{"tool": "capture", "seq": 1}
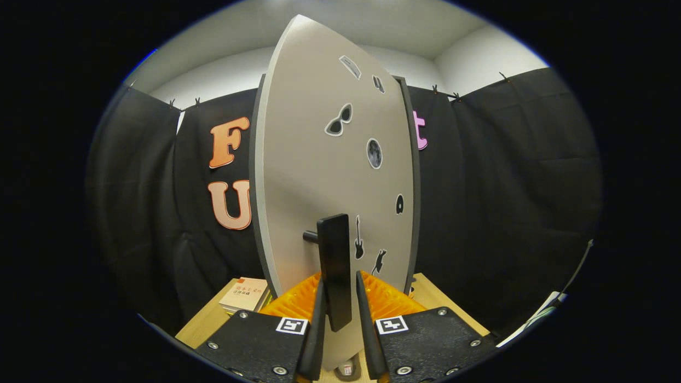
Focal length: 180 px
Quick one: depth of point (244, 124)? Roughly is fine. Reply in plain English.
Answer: Looking through the camera, point (244, 124) is about 0.74 m away.
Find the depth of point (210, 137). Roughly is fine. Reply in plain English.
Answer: The camera is separated from point (210, 137) by 0.73 m.
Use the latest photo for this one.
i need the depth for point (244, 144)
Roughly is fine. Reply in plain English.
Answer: Seen from the camera, point (244, 144) lies at a depth of 0.74 m.
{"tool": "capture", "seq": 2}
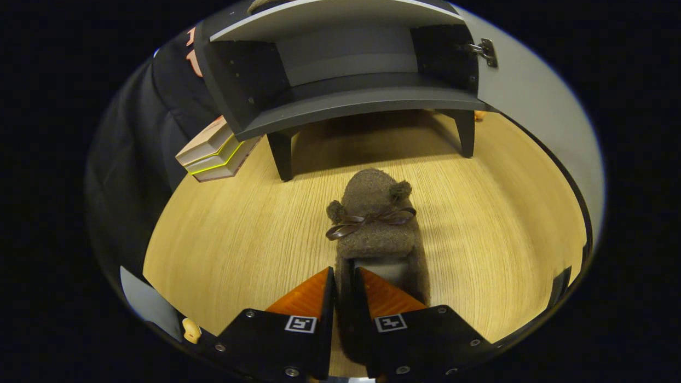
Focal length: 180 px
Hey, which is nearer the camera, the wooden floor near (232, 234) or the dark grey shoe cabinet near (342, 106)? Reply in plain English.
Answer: Of the wooden floor near (232, 234) and the dark grey shoe cabinet near (342, 106), the one in front from the camera's view is the dark grey shoe cabinet.
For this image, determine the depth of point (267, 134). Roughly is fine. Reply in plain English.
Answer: From the lens, point (267, 134) is about 0.22 m away.
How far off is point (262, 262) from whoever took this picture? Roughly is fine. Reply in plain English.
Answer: The z-distance from the camera to point (262, 262) is 0.18 m.
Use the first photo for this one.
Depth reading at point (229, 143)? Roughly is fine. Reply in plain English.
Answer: Along the camera's viewing axis, point (229, 143) is 0.74 m out.
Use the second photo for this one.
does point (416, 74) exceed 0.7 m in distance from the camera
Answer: no
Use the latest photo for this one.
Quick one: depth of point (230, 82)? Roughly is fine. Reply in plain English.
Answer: The depth of point (230, 82) is 0.15 m.
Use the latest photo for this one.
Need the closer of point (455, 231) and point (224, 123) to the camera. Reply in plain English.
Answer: Looking at point (455, 231) and point (224, 123), the camera sits closer to point (455, 231).
